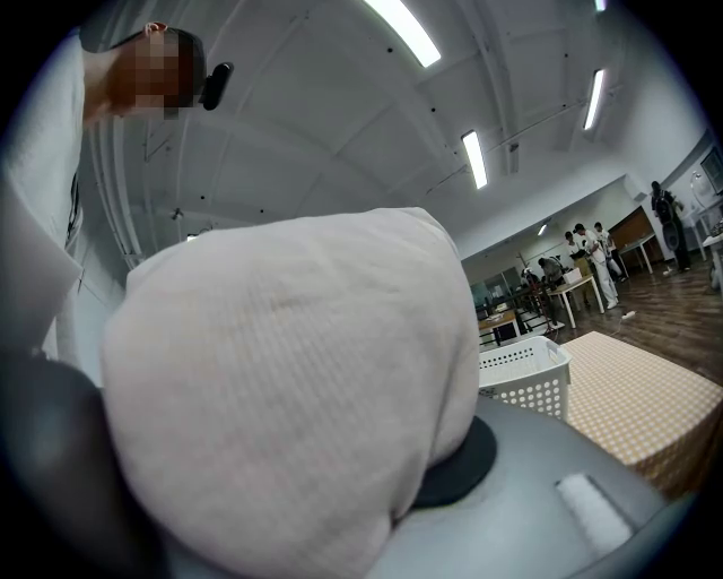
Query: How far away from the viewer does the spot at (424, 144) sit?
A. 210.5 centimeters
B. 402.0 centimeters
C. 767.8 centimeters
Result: A. 210.5 centimeters
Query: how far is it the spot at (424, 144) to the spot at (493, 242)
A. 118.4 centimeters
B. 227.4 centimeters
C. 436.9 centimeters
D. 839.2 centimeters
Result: B. 227.4 centimeters
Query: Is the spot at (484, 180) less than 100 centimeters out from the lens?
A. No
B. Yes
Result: A. No
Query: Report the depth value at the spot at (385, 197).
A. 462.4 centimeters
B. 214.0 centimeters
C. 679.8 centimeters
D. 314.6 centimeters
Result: D. 314.6 centimeters
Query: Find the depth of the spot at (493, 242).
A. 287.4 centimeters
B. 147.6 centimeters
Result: A. 287.4 centimeters
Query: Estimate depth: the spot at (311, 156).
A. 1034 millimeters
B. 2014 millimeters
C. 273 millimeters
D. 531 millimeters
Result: B. 2014 millimeters
